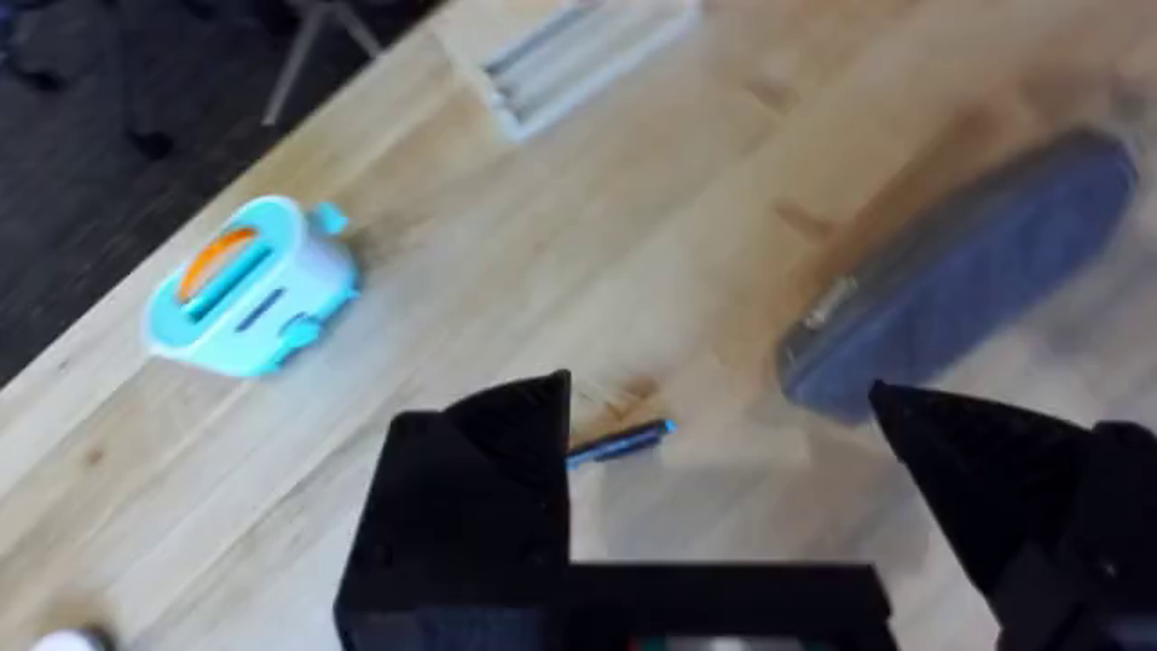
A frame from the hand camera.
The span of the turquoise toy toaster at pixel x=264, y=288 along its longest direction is 15.2 cm.
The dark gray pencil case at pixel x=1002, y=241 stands 9.5 cm high.
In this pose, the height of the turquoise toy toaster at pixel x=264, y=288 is 8.8 cm.
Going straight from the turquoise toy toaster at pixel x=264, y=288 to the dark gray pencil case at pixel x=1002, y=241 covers 46.9 cm.
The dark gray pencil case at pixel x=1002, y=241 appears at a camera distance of 35.7 cm.
